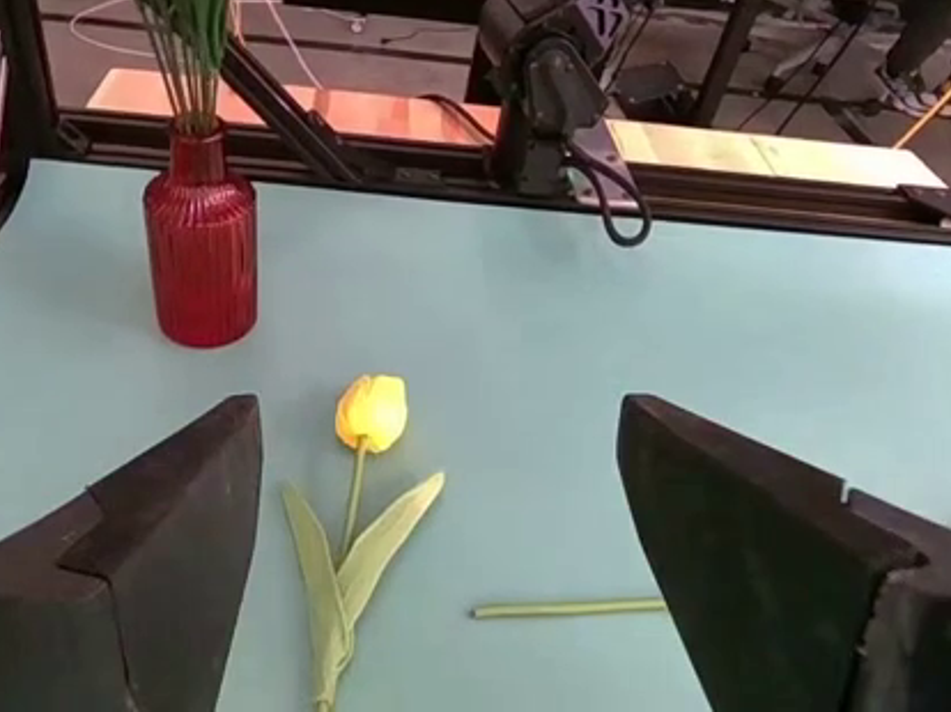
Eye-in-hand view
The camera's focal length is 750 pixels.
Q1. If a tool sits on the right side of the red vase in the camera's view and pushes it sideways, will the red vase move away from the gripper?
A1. yes

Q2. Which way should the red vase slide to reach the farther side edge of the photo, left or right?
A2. right

